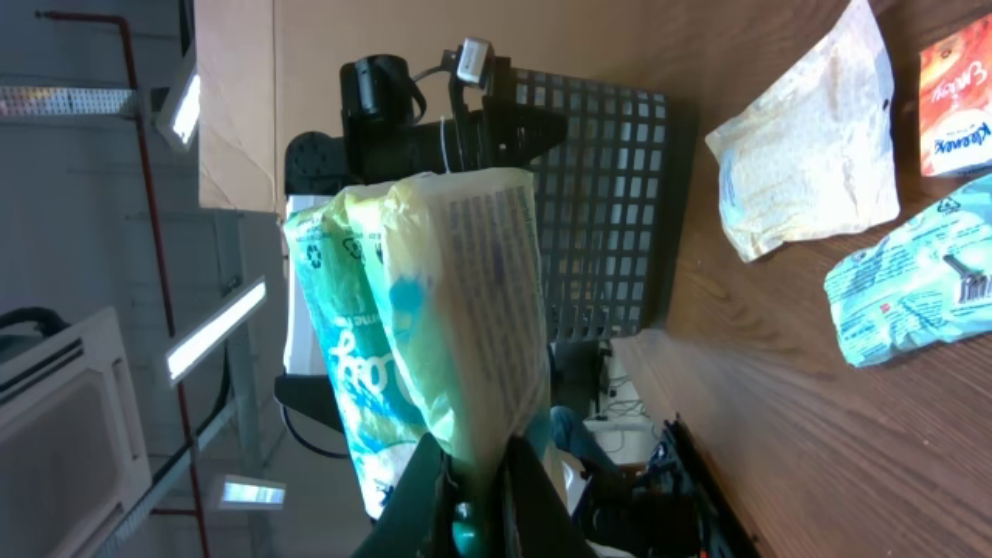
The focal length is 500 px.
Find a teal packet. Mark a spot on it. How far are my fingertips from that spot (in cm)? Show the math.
Where the fingertips would meet: at (490, 461), depth ~ 9.5 cm
Teal packet: at (907, 289), depth ~ 28.8 cm
Ahead = object depth - fingertip depth = 28.8 - 9.5 = 19.3 cm
Right of the fingertips ~ 24.1 cm
Down from the fingertips ~ -2.8 cm
Total distance = sqrt(ahead**2 + right**2 + down**2) = sqrt(19.3**2 + 24.1**2 + (-2.8)**2) = 31.0 cm
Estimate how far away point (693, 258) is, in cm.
64.5
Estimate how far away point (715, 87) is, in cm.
61.0
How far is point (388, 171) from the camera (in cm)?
50.3
